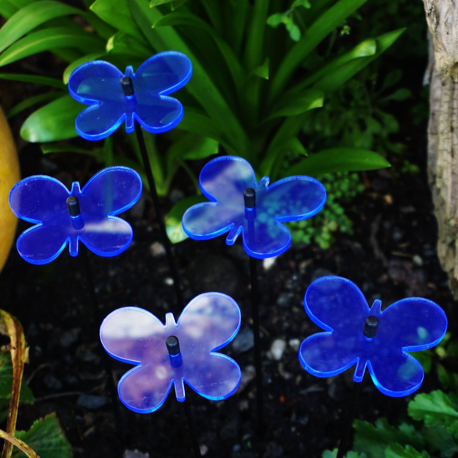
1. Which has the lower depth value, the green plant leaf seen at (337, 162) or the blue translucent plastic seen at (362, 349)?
blue translucent plastic
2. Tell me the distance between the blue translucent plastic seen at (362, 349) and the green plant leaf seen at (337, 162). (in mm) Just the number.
193
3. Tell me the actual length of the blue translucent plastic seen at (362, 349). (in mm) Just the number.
75
